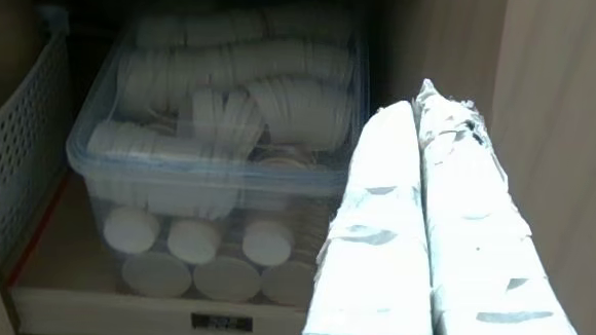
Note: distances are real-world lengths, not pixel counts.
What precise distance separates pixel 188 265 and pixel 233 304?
0.070 m

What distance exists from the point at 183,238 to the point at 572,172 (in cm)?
54.6

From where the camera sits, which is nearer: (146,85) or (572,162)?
(572,162)

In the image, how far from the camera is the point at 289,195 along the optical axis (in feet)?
2.183

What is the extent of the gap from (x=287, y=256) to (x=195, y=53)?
283 mm

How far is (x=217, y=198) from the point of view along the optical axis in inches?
27.22

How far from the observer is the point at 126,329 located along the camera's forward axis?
800mm

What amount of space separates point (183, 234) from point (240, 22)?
1.005ft

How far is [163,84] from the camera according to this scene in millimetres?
801

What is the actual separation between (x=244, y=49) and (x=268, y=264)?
273 mm

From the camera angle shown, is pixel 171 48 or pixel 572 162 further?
pixel 171 48

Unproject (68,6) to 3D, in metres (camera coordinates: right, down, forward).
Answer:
(-0.320, -0.227, 0.962)

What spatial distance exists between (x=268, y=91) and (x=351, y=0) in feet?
0.819

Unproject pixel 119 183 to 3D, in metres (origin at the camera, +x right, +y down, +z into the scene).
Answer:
(-0.177, 0.016, 0.690)

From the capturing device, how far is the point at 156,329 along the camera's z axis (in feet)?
2.603

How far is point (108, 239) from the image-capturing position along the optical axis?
0.753 meters

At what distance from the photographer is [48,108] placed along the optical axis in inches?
35.00

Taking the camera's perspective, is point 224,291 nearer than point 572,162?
No

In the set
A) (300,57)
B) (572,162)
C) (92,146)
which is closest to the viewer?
(572,162)

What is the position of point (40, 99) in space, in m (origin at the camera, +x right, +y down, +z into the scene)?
(-0.316, -0.085, 0.855)

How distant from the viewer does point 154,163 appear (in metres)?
0.670

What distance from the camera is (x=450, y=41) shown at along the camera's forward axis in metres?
0.454

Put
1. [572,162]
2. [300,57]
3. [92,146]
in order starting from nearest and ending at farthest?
[572,162], [92,146], [300,57]
